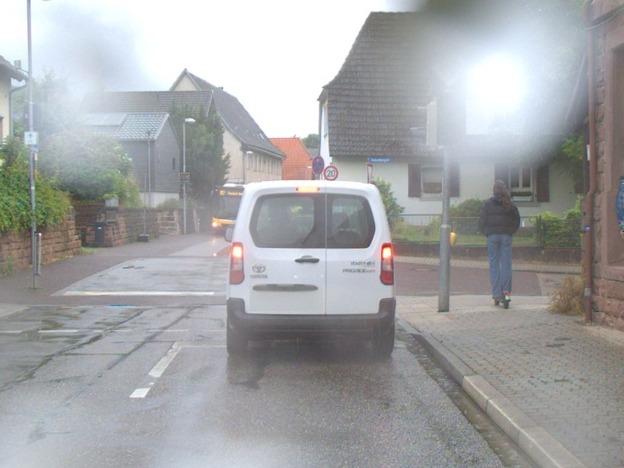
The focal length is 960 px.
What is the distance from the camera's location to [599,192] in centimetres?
1157

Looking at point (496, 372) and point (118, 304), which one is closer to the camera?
point (496, 372)

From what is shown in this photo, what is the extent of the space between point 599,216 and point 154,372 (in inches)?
224

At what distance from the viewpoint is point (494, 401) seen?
7376 millimetres

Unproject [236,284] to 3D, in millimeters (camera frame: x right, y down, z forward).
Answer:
(-758, 476, 9706)

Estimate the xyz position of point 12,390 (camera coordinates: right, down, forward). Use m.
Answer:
(-2.52, 1.26, 8.26)

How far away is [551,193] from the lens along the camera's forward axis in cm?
3854

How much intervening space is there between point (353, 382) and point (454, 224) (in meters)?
27.0

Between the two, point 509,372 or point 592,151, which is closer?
point 509,372

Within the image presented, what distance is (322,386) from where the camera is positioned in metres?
8.47

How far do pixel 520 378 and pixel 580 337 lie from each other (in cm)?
257

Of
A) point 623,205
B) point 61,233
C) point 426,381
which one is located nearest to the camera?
point 426,381

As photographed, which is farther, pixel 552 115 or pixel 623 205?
pixel 552 115

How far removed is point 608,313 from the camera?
1128 centimetres

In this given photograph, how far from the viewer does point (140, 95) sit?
233 feet

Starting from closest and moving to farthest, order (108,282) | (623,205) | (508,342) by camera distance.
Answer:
(508,342), (623,205), (108,282)

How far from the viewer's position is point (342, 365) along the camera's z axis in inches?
378

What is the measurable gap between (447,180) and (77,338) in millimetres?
27993

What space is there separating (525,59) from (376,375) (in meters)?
23.4

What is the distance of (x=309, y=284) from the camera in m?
9.68

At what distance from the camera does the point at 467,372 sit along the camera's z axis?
8.67 meters

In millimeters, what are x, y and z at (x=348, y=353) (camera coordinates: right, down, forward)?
(369, 1156, 9794)

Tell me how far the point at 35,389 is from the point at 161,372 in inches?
50.8
